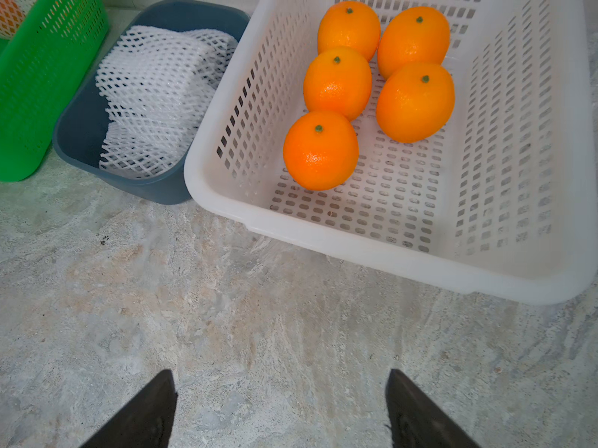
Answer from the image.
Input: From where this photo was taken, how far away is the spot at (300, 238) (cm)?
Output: In this image, the depth of the spot at (300, 238) is roughly 16.8 centimetres.
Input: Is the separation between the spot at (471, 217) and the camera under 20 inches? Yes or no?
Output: yes
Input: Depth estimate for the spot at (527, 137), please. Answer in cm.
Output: The camera is separated from the spot at (527, 137) by 22.6 centimetres.
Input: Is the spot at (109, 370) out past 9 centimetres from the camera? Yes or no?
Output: yes
